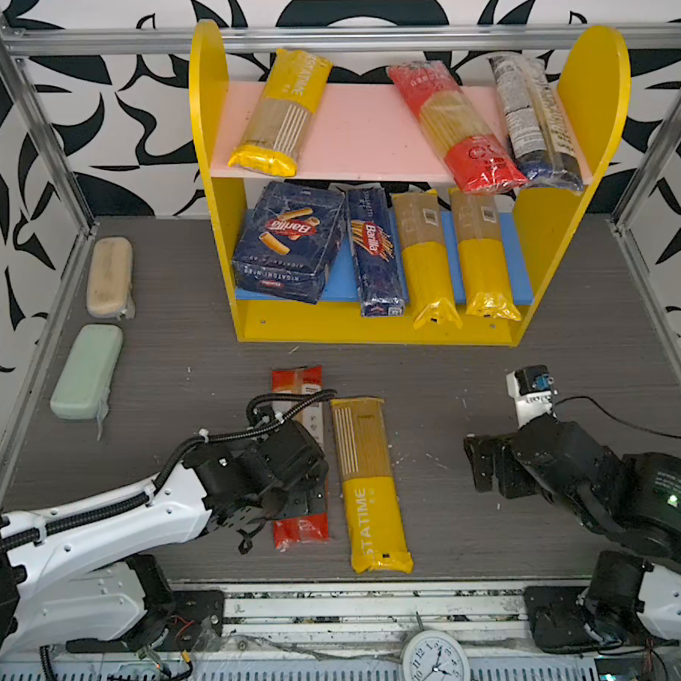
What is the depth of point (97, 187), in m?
1.217
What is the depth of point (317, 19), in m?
0.948
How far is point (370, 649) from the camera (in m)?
0.734
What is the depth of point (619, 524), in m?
0.509
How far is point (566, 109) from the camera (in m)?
0.807
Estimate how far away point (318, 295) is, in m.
0.897
